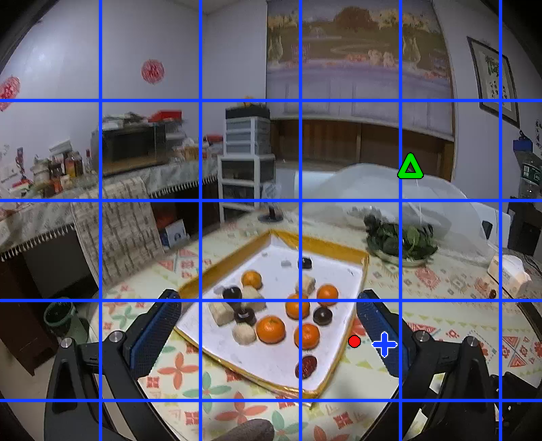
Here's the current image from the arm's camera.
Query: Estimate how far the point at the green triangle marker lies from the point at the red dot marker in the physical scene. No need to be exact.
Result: From the point at the red dot marker to the point at the green triangle marker it is 159 cm.
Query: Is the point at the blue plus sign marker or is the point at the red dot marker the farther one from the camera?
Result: Given the point at the blue plus sign marker and the point at the red dot marker, the farther one from the lens is the point at the red dot marker.
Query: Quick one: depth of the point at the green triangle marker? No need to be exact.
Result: In camera coordinates, the point at the green triangle marker has a depth of 130 cm.
